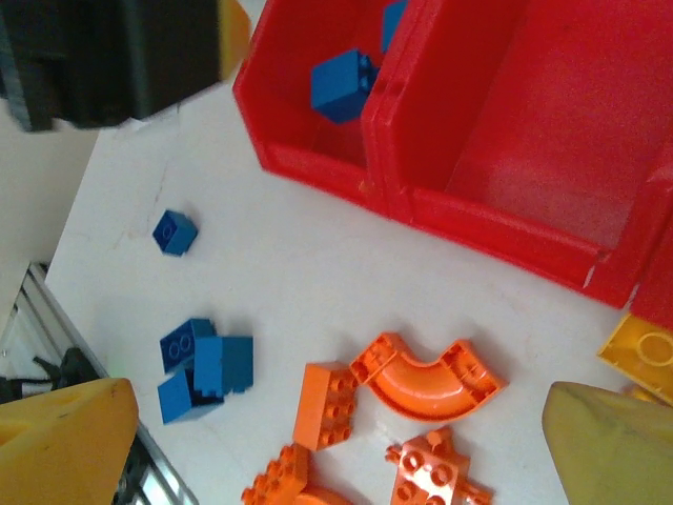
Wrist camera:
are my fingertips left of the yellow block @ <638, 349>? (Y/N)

Y.

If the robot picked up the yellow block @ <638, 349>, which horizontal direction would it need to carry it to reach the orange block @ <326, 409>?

left

